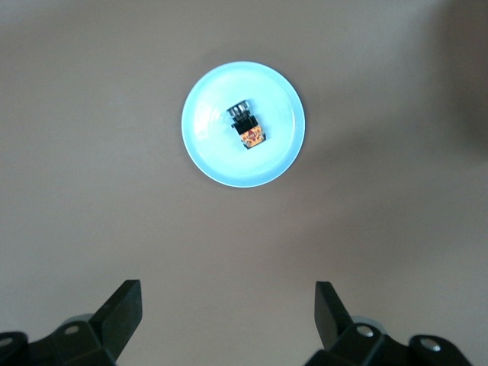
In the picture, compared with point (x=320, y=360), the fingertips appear higher.
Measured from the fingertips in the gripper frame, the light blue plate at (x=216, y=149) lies 1.5 in to the left, 3.7 in up and 12.1 in forward.
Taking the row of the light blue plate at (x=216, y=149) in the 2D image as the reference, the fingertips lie below it.
